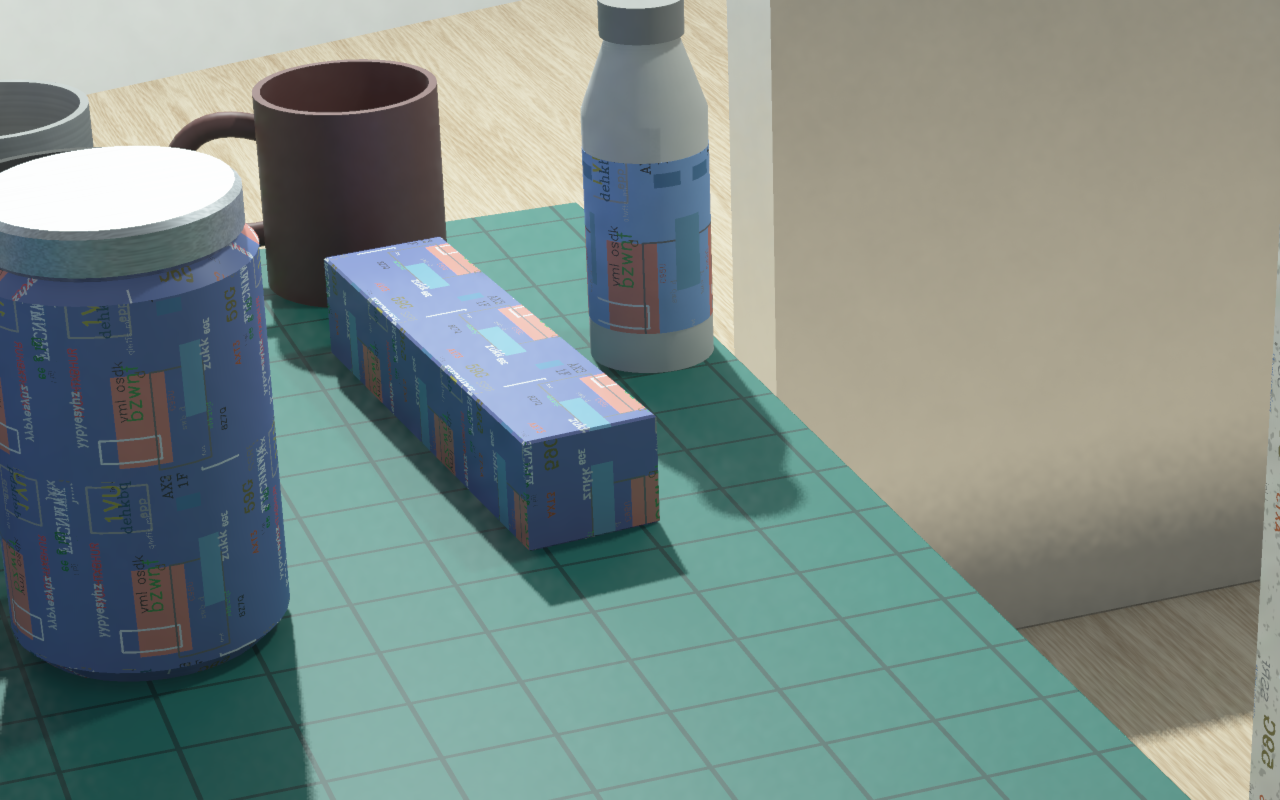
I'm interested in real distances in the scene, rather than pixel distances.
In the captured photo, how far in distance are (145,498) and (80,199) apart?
8.6 cm

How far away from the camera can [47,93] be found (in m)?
1.10

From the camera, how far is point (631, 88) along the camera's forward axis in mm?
1044

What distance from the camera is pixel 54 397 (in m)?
0.84

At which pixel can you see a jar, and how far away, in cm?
(136, 415), 84.3 cm

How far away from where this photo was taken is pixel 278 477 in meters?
0.90

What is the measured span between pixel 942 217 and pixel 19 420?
154.1cm

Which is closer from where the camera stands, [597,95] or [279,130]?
[597,95]

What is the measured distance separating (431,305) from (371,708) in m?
0.22

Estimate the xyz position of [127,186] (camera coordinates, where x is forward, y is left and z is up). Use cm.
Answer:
(85.8, 14.5, 6.0)

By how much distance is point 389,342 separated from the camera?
104.1 cm

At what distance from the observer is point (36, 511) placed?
86.1 cm

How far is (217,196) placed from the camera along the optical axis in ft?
2.78

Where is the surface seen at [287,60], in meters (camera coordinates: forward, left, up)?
(4.059, 0.471, 0.453)

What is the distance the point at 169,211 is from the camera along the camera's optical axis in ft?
2.75

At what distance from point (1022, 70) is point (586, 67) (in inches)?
67.97

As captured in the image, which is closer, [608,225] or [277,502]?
[277,502]

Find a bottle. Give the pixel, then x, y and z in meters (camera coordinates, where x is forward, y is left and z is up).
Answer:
(646, 193), at (1.054, -0.002, 0.072)

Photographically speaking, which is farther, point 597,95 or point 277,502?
point 597,95
